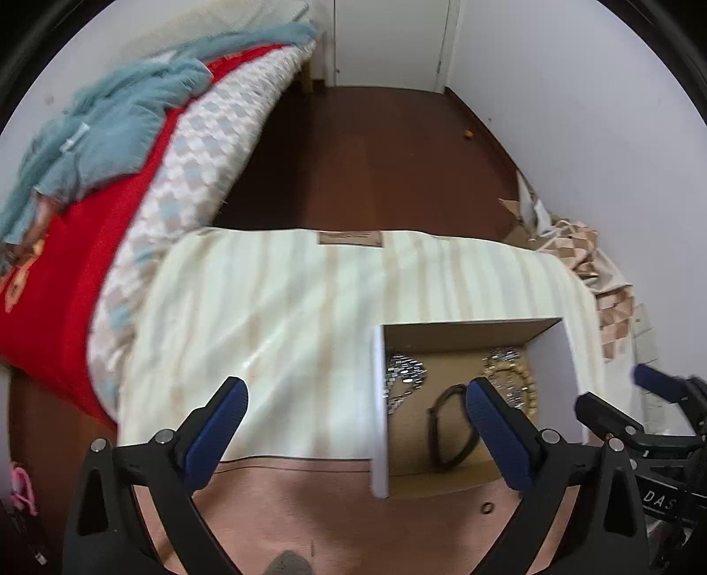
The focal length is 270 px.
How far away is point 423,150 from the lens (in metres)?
1.18

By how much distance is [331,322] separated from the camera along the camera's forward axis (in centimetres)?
25.1

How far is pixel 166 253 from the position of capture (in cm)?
30.3

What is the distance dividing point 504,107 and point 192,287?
5.267 feet

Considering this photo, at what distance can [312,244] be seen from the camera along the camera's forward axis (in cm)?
29.9

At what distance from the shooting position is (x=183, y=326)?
0.824 ft

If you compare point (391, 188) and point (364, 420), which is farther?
point (391, 188)

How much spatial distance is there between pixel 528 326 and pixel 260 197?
3.376 feet

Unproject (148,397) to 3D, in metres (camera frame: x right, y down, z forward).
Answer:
(-0.218, 0.103, 0.210)

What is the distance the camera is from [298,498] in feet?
0.61

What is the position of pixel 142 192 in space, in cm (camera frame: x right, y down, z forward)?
(-34.5, -17.4, 31.3)

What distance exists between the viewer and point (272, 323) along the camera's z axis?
0.840ft

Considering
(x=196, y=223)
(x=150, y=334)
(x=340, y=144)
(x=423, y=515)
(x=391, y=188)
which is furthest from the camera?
(x=340, y=144)

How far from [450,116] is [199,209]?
174.8cm

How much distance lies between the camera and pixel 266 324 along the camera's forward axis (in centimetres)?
25.5

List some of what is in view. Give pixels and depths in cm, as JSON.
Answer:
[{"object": "pale striped cloth", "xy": [274, 336], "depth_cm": 25.0}]

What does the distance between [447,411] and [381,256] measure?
176 mm

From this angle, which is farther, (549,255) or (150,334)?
(549,255)
